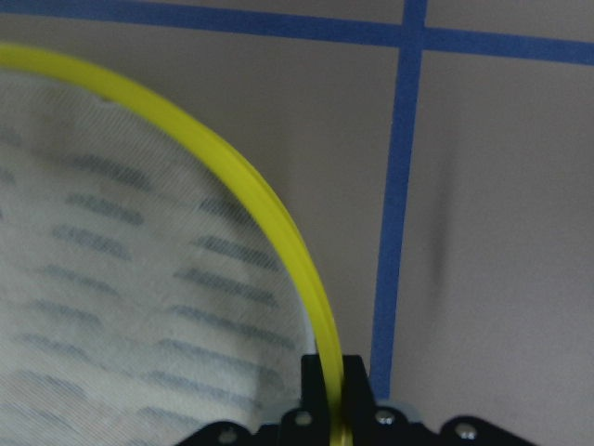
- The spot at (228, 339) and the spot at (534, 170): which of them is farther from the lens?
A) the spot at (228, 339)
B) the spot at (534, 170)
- B) the spot at (534, 170)
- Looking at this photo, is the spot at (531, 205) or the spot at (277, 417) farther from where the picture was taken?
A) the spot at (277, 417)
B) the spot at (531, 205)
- B) the spot at (531, 205)
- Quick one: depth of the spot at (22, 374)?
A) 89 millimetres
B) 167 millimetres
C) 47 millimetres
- B) 167 millimetres
